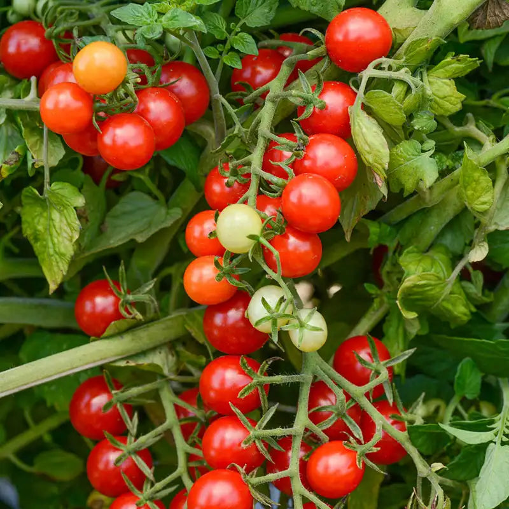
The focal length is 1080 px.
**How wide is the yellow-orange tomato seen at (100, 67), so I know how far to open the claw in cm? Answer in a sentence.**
That'd be about 2.3 centimetres.

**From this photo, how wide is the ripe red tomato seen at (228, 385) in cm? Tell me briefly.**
Something like 2.8 centimetres.

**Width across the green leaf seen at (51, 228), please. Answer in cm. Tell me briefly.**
Maybe 2.7 centimetres.

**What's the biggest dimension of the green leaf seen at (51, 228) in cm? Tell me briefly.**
Probably 5.0 centimetres.

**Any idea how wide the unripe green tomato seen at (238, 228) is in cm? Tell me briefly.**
roughly 1.9 centimetres

